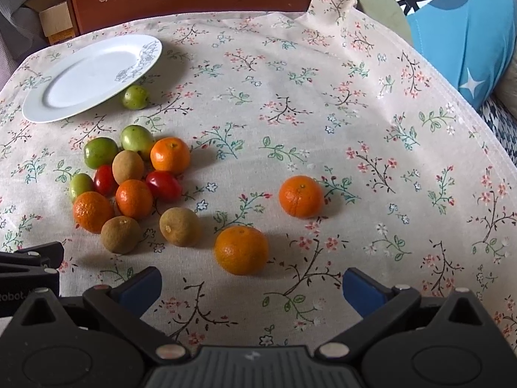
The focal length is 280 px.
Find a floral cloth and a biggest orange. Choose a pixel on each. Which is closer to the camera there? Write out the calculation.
Floral cloth: at (321, 93), depth ≈ 30.8 cm
Biggest orange: at (240, 247), depth ≈ 17.1 cm
Compare the depths: 17.1 < 30.8
Answer: biggest orange
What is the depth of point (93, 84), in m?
0.291
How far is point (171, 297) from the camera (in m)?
0.176
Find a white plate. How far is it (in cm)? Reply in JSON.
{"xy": [103, 68], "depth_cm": 31.1}
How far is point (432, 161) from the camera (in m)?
0.249
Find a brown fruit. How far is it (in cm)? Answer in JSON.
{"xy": [128, 163], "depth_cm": 20.8}
